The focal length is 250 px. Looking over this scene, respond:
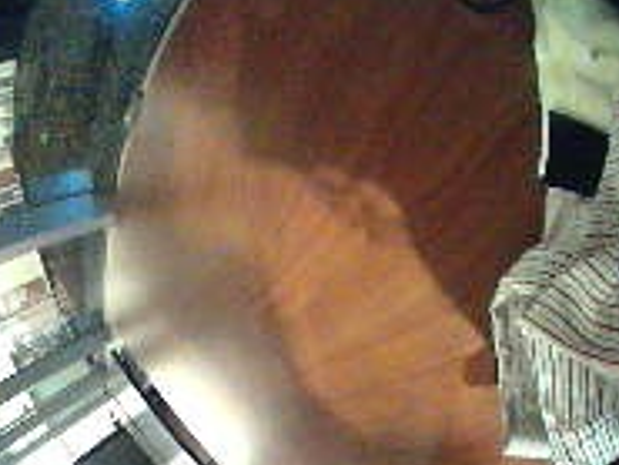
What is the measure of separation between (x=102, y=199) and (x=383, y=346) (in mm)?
1062

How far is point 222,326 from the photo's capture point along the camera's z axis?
0.842 feet

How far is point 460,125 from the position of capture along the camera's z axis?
12.8 centimetres

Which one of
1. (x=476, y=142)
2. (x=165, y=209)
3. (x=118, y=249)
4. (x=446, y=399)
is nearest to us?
(x=476, y=142)

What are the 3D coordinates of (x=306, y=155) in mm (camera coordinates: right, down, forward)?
(-2, -53, 175)

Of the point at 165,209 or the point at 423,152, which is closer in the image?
the point at 423,152

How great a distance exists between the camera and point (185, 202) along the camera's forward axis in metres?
0.243

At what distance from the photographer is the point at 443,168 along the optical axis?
13.7 centimetres

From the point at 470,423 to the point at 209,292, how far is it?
281 millimetres

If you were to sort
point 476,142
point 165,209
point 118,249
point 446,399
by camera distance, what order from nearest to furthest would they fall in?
1. point 476,142
2. point 446,399
3. point 165,209
4. point 118,249

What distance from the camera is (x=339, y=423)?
20.3 cm

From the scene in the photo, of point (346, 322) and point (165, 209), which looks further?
point (165, 209)

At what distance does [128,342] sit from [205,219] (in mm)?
465

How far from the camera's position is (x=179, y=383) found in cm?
36.3

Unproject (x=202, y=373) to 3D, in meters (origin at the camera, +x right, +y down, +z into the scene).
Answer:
(-0.159, 0.202, 0.308)

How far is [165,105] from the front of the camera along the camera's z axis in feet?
0.764

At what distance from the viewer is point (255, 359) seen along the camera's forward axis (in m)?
0.242

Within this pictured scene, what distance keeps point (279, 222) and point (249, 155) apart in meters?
0.059

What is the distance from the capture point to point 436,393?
15.4 cm

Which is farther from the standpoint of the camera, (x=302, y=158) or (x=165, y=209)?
(x=165, y=209)

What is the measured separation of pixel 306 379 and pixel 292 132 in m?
0.215

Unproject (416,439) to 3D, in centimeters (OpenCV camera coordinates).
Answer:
(10.3, 17.9, 16.5)

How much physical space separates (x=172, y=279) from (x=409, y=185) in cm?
28.4
